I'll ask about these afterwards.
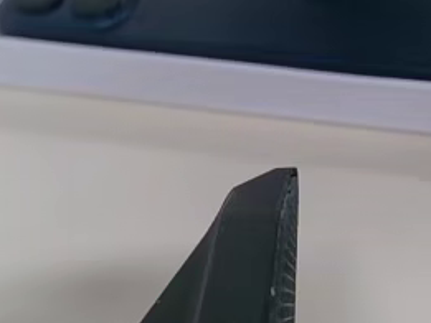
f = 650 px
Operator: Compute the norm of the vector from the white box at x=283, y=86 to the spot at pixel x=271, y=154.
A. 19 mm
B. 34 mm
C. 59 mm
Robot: A
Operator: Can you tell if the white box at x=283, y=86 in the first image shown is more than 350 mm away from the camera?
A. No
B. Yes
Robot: A
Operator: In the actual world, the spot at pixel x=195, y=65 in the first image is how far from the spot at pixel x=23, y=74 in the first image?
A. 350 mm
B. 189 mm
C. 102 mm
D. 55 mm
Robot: D
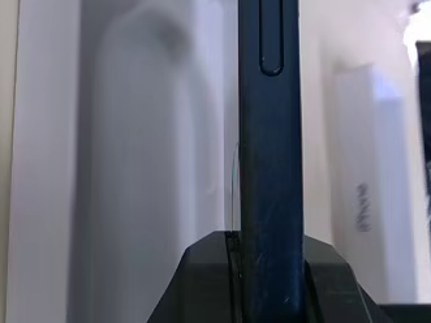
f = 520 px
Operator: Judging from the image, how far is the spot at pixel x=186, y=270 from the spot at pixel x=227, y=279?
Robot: 6 mm
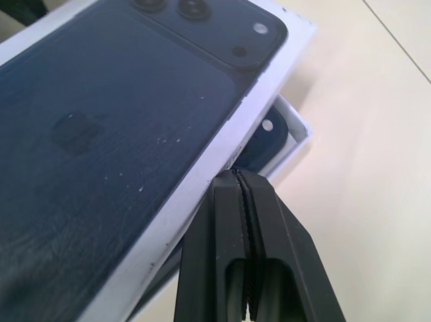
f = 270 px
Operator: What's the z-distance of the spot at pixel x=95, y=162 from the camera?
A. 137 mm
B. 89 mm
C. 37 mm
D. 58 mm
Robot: B
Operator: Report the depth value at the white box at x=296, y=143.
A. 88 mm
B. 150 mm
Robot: B
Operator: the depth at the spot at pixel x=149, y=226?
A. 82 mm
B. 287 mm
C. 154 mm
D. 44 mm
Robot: A
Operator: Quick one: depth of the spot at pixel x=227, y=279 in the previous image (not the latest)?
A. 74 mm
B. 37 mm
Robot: A
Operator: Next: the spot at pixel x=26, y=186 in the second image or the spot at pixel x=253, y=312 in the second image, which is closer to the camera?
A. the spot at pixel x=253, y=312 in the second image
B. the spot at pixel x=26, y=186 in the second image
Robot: A
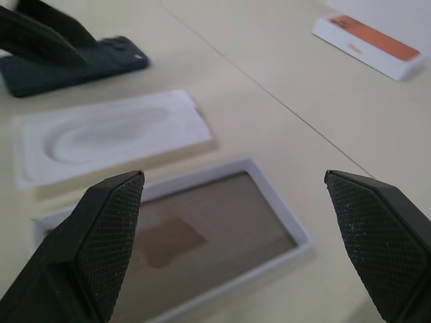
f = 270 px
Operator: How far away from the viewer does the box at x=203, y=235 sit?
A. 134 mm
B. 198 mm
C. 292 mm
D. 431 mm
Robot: B
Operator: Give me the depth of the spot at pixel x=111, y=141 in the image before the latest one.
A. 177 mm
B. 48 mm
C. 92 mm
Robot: C
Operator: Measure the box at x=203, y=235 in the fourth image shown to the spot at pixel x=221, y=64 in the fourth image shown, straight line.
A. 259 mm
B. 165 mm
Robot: A
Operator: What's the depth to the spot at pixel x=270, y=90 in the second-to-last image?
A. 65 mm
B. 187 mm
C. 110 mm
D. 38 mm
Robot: C
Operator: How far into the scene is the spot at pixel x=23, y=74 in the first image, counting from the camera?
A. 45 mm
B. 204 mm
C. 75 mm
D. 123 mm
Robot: B
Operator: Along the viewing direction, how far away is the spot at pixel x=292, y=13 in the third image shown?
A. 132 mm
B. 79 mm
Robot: A
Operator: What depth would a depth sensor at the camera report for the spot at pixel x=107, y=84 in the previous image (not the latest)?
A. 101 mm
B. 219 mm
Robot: A
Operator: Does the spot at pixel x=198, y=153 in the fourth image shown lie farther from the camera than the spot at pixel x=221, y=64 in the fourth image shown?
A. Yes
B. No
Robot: B
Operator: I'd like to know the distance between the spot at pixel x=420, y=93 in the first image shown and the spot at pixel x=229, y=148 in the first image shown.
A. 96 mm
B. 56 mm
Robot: B
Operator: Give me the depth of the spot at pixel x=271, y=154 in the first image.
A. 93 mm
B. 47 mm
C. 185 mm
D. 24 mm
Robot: C
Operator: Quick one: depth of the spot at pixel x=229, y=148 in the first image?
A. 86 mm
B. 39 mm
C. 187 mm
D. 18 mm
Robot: C
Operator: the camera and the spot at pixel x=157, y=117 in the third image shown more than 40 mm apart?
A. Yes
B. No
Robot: A
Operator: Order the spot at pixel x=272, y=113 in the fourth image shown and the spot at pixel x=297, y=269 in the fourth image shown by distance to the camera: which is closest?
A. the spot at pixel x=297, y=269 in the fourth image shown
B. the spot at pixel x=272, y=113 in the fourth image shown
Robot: A
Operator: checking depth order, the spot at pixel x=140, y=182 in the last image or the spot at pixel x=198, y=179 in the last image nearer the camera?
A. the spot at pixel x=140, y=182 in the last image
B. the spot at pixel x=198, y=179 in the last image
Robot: A
